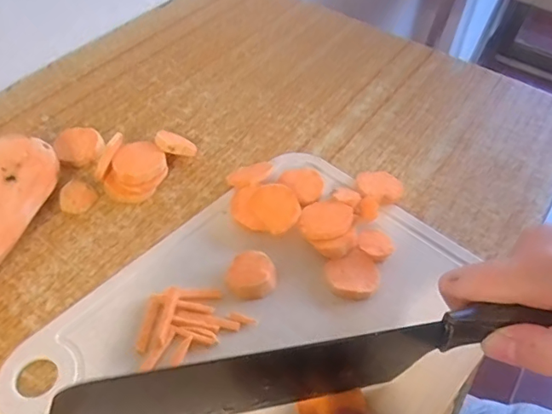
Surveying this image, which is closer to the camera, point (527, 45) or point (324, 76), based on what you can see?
point (324, 76)

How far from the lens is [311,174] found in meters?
0.324

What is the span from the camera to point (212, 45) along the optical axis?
420 millimetres

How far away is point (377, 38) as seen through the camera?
1.434 ft

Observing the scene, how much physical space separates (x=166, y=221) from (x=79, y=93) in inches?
5.44

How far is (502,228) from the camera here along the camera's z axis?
1.044 feet

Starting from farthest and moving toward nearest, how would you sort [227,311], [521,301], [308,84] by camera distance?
[308,84]
[227,311]
[521,301]

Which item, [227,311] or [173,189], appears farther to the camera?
[173,189]

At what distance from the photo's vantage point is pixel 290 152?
1.148ft

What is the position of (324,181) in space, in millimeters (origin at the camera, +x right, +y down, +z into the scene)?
(32, -17, 325)

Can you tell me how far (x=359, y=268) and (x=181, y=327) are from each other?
0.106 m

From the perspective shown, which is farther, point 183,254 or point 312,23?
point 312,23

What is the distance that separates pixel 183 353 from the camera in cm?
24.9

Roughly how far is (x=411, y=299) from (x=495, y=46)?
3.847 feet

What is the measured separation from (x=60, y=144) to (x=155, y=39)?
14.1 centimetres

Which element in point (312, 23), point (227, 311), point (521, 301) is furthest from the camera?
point (312, 23)

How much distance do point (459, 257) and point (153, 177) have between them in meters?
0.196

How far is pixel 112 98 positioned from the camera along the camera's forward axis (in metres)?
0.372

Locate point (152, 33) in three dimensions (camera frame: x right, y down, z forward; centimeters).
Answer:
(-10.6, -14.9, 42.2)

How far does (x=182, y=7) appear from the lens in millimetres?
450

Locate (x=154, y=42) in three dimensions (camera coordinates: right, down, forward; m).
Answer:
(-0.103, -0.139, 0.416)

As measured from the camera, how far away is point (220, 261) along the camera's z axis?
0.938 feet

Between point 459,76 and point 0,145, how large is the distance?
345 millimetres
